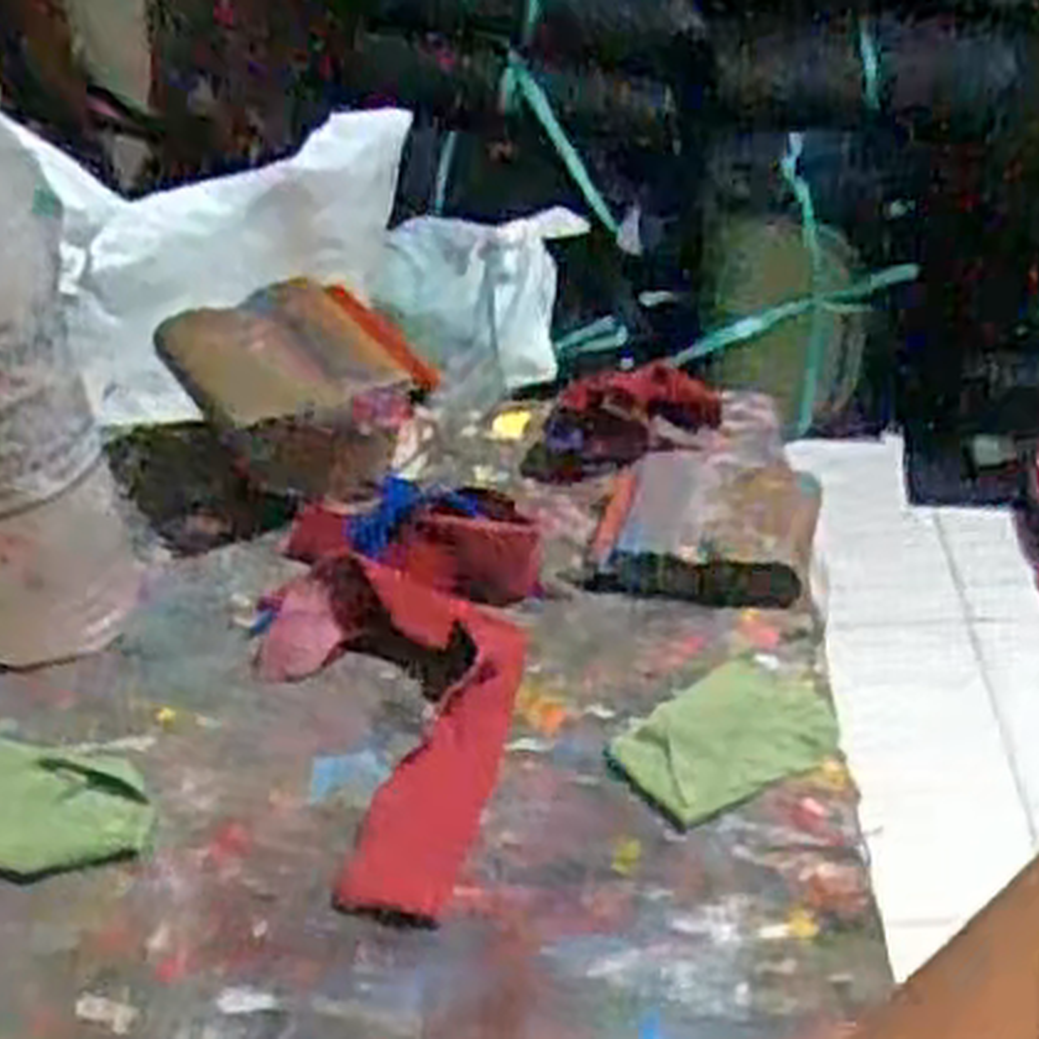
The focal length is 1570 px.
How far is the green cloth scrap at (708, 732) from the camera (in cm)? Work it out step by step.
Endpoints: (629, 783), (820, 687)
Actual span ~ 8.6 cm
Span in the image = sqrt((820 - 629)**2 + (783 - 687)**2) = 214 px
Depth = focal length * actual span / span in the image = 1570 * 8.6 / 214 = 63.1 cm
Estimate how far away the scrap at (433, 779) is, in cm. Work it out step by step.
Endpoints: (417, 484), (351, 910)
Actual span ~ 17.8 cm
Span in the image = sqrt((417 - 351)**2 + (910 - 484)**2) = 431 px
Depth = focal length * actual span / span in the image = 1570 * 17.8 / 431 = 64.8 cm
